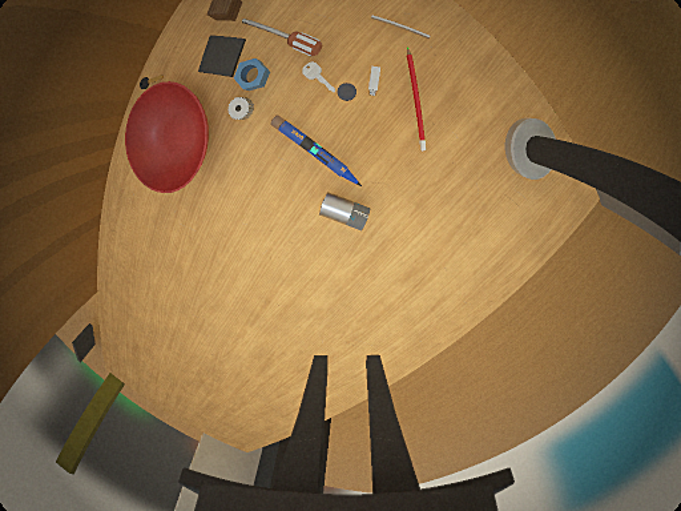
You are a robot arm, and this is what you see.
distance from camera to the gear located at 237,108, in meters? 0.289 m, roughly.
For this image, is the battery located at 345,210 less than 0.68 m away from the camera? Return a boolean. true
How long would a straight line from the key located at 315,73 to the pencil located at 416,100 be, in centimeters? Close to 13.1 cm.
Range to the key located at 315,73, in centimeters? Somewhere near 27.3 cm.
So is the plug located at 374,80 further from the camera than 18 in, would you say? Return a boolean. false
